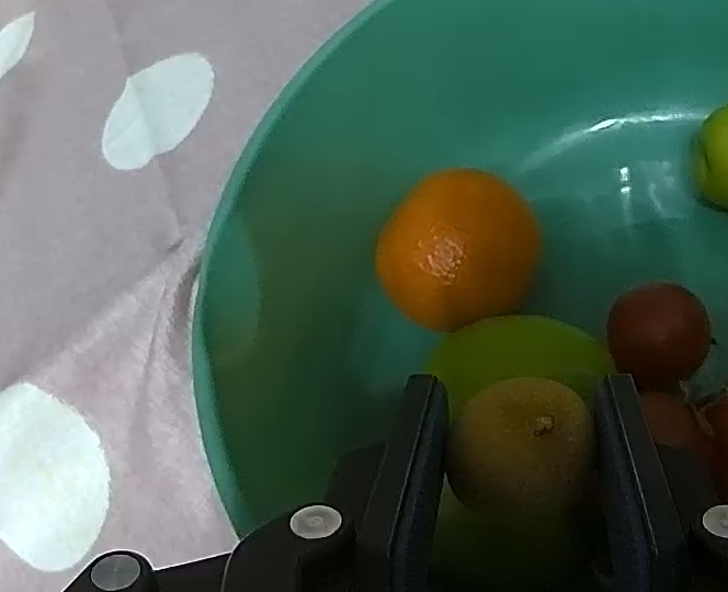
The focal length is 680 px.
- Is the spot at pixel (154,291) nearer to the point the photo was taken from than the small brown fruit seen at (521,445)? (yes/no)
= No.
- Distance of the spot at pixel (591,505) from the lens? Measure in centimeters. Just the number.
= 10.7
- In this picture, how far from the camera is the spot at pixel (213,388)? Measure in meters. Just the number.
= 0.131
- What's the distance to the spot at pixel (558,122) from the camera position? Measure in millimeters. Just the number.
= 200
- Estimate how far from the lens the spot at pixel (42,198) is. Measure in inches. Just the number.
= 12.4
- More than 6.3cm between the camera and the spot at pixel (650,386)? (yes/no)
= Yes.
